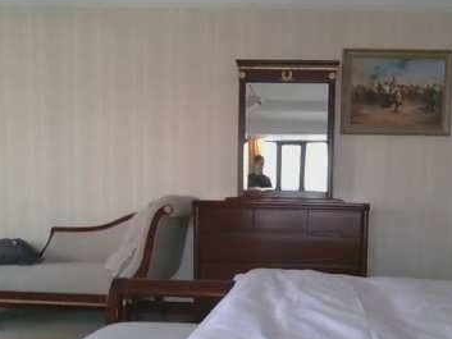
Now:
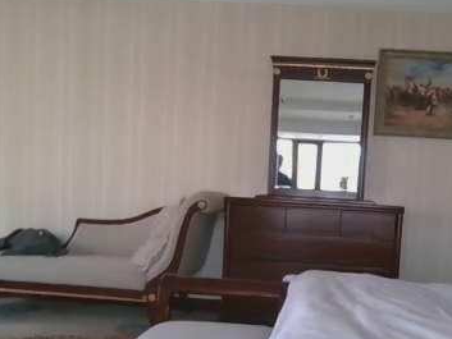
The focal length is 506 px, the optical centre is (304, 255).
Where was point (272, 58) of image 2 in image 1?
[237, 61]
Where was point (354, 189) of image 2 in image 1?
[323, 189]
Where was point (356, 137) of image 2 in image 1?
[324, 136]
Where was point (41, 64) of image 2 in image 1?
[11, 76]
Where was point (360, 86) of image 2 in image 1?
[325, 86]
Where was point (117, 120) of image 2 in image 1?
[87, 129]
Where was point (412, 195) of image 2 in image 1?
[381, 192]
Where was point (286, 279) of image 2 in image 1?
[235, 278]
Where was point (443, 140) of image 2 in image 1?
[409, 136]
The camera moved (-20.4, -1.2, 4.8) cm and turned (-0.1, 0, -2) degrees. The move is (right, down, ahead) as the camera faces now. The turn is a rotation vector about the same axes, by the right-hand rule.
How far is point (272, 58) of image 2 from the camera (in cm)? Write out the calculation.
Match in image 1: (237, 61)
Lens distortion: small
Without the rotation = (237, 61) rotated by (0.1, 0, 2) degrees = (244, 58)
Shift in x = 244 - 272 = -28 px
Pixels from centre = 244 - 304 = -60 px
Depth = (focal length * move right - pixels from centre * move ahead) / shift = (506 * (-20.4) - (-60) * 4.8) / (-28) = (-10322.4 - (-288)) / (-28) = -10034.4 / (-28) = 358.4 cm
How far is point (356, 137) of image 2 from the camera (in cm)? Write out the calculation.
Match in image 1: (324, 136)
Lens distortion: small
Without the rotation = (324, 136) rotated by (0.1, 0, 2) degrees = (328, 136)
Shift in x = 328 - 356 = -28 px
Pixels from centre = 328 - 304 = 24 px
Depth = (focal length * move right - pixels from centre * move ahead) / shift = (506 * (-20.4) - 24 * 4.8) / (-28) = (-10322.4 - 115.2) / (-28) = -10437.6 / (-28) = 372.8 cm
